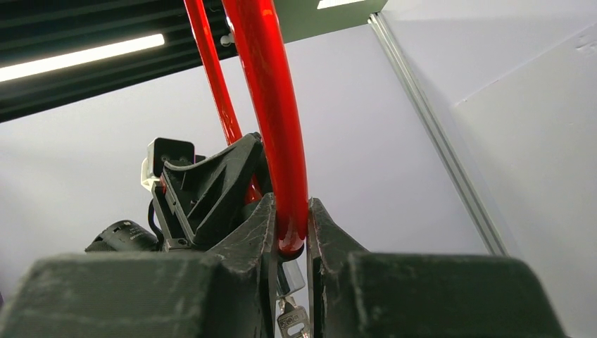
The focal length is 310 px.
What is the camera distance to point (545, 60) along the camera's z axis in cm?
54.7

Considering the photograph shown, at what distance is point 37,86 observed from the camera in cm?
210.1

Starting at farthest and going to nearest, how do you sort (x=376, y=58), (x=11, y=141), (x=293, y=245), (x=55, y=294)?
(x=376, y=58), (x=11, y=141), (x=293, y=245), (x=55, y=294)

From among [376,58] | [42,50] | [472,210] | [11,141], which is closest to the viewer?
[11,141]

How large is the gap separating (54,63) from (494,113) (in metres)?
2.485

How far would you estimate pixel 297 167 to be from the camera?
0.109 metres

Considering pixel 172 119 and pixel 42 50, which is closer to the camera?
pixel 172 119

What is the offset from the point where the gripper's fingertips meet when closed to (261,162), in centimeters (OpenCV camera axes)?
(-2.3, -2.2, 5.5)

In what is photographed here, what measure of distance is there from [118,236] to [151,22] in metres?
2.382

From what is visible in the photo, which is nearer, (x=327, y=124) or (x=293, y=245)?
(x=293, y=245)

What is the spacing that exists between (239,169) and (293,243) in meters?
0.081

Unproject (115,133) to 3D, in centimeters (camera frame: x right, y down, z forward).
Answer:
(-40.1, -7.9, 65.5)

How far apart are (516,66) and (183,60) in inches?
91.46

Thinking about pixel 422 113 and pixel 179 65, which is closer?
pixel 422 113

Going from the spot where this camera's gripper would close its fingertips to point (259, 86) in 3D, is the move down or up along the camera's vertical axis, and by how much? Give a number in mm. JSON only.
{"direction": "up", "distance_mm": 43}

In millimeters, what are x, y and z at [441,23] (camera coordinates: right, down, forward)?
(333, -344, 709)

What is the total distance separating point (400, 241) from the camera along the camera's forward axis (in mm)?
740

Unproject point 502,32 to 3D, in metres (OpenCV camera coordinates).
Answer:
(0.400, -0.273, 0.596)

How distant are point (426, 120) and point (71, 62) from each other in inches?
90.37

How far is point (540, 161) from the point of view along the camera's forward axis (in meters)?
0.618

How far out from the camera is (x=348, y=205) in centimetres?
73.2

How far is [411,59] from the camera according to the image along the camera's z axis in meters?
0.831

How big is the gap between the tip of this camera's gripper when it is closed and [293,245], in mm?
26

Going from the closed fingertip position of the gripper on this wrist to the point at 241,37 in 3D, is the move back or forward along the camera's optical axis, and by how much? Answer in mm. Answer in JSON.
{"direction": "back", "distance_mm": 60}

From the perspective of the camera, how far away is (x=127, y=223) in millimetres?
302

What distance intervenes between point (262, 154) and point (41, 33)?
2.576m

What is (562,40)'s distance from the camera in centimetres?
51.6
